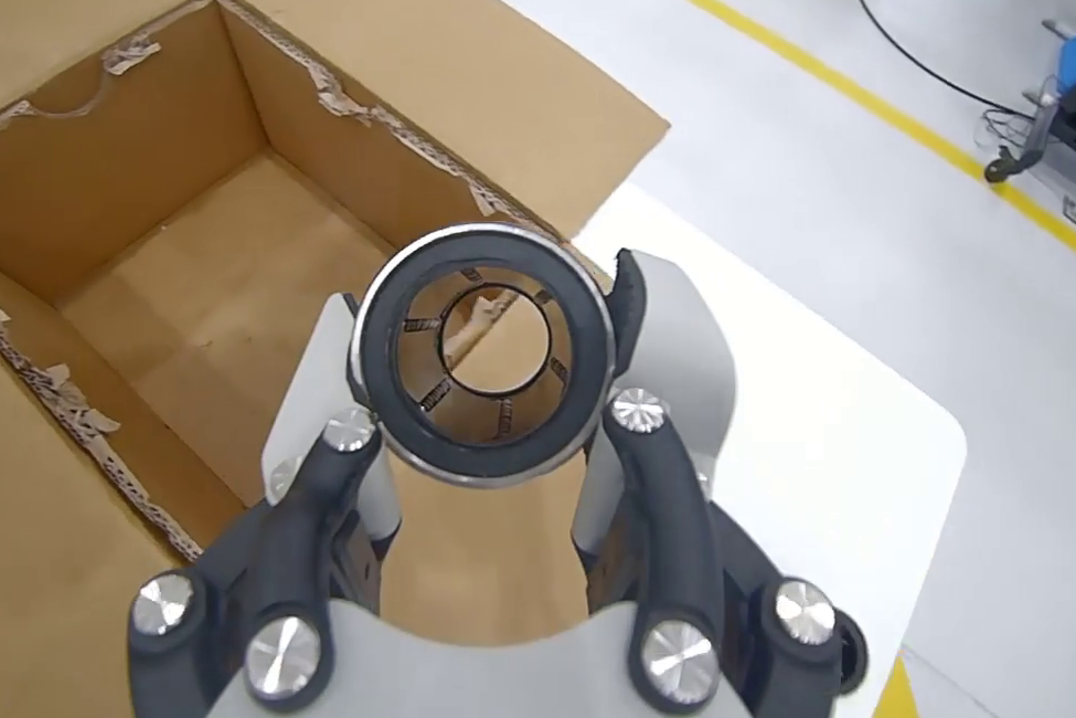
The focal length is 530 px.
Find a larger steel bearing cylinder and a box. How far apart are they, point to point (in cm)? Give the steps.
Larger steel bearing cylinder: pixel (481, 433), depth ≈ 9.8 cm
Box: pixel (132, 170), depth ≈ 38.3 cm
Difference across the image ≈ 29.5 cm
Depth difference = 38.3 - 9.8 = 28.5 cm
Total distance = √(difference across the image² + depth difference²) = √(29.5² + 28.5²) = 41.0 cm
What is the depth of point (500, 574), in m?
0.225
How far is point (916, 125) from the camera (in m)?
1.601
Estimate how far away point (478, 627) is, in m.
0.215
